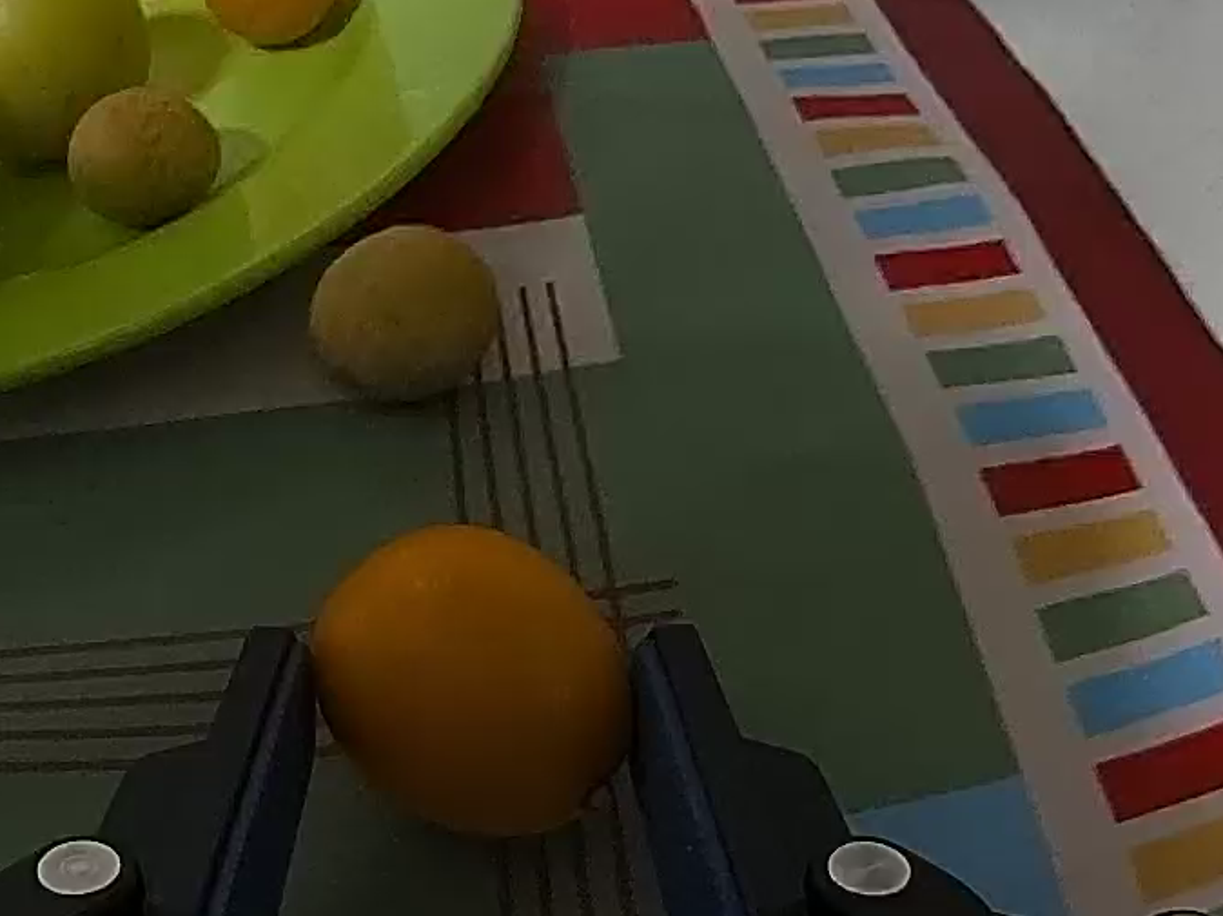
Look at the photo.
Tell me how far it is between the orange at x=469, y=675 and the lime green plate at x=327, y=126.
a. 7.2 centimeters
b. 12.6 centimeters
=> b.
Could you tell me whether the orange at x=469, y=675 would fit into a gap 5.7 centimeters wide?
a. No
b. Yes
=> b.
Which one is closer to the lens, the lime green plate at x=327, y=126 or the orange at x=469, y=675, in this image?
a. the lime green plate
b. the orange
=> b.
